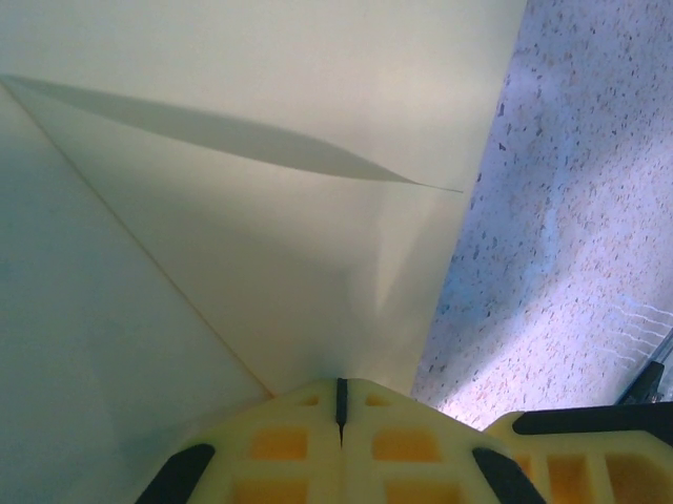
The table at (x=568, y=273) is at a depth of 174mm.
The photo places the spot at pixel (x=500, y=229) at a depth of 124mm.
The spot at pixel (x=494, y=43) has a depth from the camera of 97mm.
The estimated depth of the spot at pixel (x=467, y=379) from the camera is 139mm.
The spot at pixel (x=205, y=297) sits 67mm from the camera.
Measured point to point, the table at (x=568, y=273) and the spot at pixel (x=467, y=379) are 74mm apart.
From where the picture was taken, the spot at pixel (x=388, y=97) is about 80mm away.
